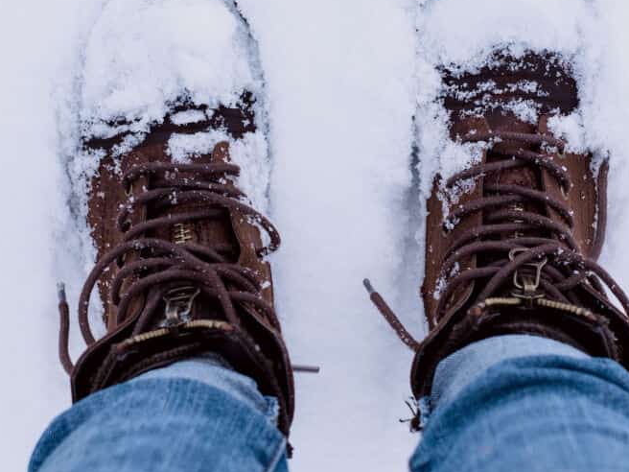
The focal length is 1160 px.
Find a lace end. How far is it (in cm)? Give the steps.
Pixel: (63, 329)
Edges: (60, 282), (68, 375)
Apparent size = sqrt((68 - 60)**2 + (375 - 282)**2) = 93 px
True size ~ 5.3 cm
Distance from the camera = focal length * true size / apparent size = 1160 * 5.3 / 93 = 66.1 cm
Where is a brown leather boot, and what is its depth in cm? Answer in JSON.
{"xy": [176, 191], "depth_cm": 64.5}
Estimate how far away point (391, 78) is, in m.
0.678
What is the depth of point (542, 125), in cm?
66.4
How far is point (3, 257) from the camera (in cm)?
70.5
